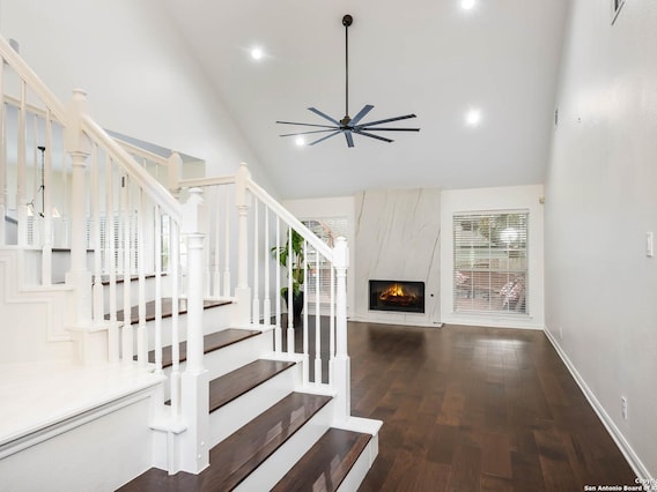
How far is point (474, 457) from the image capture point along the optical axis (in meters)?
2.56

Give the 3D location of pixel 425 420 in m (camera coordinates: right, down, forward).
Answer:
(0.72, 1.32, 3.09)

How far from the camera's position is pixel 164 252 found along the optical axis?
4569 millimetres

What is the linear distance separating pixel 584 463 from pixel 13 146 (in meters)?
7.00

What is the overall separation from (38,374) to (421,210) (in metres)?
6.40

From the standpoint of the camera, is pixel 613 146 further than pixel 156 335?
Yes

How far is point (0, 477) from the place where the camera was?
1.24m

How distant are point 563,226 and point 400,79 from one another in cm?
279

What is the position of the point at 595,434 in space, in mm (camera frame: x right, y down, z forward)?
(1844, 1311, 2890)

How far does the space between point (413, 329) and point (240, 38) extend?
5.12 metres

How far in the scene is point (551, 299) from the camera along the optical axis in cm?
608

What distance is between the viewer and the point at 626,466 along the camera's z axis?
2.46 meters

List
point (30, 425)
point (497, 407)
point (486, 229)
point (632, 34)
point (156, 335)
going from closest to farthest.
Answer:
point (30, 425) → point (156, 335) → point (632, 34) → point (497, 407) → point (486, 229)

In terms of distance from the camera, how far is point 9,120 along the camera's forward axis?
4.51 metres

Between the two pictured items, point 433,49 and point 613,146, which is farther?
point 433,49

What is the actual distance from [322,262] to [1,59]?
21.0 feet

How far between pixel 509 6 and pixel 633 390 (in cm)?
407

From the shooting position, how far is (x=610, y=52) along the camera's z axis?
2968mm

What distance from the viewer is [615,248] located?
2.81m

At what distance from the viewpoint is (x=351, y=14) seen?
4.88 meters

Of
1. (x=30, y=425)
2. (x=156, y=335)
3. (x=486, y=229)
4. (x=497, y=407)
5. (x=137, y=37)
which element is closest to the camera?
(x=30, y=425)

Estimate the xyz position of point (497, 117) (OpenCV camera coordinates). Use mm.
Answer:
(2377, -1815, 5813)

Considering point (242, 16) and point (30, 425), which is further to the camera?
point (242, 16)
